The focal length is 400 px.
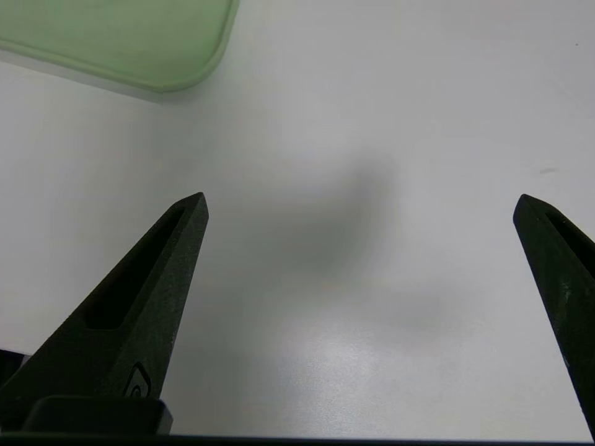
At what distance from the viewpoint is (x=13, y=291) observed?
0.207 meters

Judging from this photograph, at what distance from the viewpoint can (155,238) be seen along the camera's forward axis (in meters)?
0.097

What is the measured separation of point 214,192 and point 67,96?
90 millimetres

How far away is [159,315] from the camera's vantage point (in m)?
0.086

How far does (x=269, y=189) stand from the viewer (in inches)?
8.64

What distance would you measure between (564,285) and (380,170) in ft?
0.475

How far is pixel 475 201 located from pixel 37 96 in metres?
0.243

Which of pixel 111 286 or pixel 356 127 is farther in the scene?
pixel 356 127

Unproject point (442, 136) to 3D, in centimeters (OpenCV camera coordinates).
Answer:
(8.4, -5.0, 22.8)

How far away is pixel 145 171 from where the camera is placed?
8.52 inches

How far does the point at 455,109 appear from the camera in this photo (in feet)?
0.755

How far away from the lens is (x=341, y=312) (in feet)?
0.708

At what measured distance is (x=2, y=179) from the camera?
0.212 metres

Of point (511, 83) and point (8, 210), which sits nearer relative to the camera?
point (8, 210)

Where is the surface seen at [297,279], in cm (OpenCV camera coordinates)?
(0.0, 3.0, 21.6)

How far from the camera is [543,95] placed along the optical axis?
23.5 cm

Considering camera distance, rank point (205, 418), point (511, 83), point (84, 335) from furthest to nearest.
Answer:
point (511, 83)
point (205, 418)
point (84, 335)

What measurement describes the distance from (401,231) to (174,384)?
0.473 feet

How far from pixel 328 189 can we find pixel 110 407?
0.176 metres

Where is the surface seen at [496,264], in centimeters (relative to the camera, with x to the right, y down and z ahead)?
(11.4, 2.4, 22.3)

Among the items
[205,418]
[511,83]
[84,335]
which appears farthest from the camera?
[511,83]

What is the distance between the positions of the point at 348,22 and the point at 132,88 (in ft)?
0.412

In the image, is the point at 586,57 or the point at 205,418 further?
the point at 586,57
